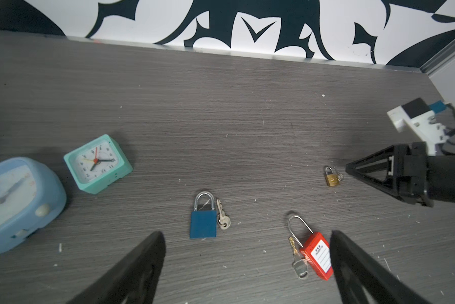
### Does the teal clock located at (x=97, y=164) appear somewhere other than left of the photo's centre?
no

### Nudging the teal clock located at (x=97, y=164) so it sits further from the image's vertical centre line means moving it which way, right or left?
left

### Cropping away the lower part of the picture bit by bit, which of the blue padlock located at (x=203, y=223) or the teal clock located at (x=97, y=164) is the last to remain?
the teal clock

